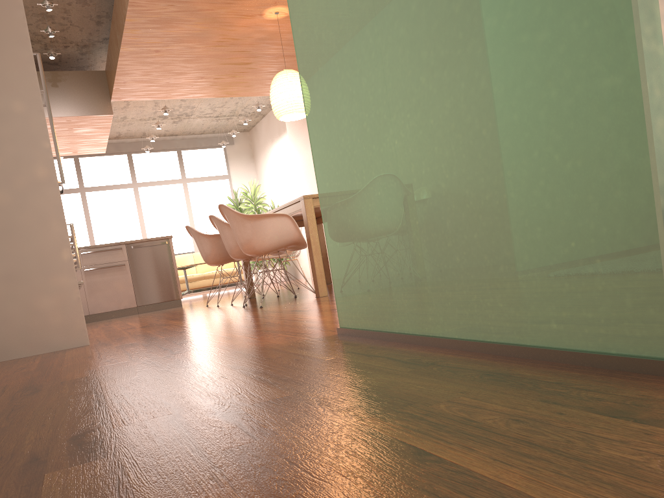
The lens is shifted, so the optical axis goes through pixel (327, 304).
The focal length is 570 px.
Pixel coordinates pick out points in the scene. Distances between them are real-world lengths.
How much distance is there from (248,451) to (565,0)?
956 millimetres

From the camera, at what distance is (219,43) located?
6.24 m

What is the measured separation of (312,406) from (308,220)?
3467 mm

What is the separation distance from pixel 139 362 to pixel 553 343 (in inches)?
65.1

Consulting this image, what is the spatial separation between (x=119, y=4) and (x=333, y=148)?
4728mm

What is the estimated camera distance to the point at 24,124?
3395 mm

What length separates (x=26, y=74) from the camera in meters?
3.40

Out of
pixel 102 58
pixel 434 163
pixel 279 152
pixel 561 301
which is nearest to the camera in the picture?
pixel 561 301

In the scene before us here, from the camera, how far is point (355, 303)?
1993 mm

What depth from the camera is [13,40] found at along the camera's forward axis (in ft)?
11.1

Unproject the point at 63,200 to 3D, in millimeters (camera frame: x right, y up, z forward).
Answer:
(-5212, 2065, 11303)

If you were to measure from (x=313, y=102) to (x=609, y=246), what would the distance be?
4.21ft

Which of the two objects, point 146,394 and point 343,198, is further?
point 343,198

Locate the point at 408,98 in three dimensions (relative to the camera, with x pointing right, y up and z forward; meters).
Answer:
(0.21, 0.54, 1.49)

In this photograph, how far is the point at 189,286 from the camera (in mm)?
10467

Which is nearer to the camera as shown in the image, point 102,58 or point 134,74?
point 134,74

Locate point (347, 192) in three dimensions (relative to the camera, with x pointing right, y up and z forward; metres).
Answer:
(0.06, 0.37, 1.90)

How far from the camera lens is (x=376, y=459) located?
31.1 inches

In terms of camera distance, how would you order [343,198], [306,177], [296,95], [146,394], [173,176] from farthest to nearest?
[173,176] → [306,177] → [296,95] → [343,198] → [146,394]

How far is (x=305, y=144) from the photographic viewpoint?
8.47 meters

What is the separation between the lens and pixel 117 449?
1.05 meters

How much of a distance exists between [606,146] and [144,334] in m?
3.21

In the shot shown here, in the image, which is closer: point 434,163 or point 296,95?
point 434,163
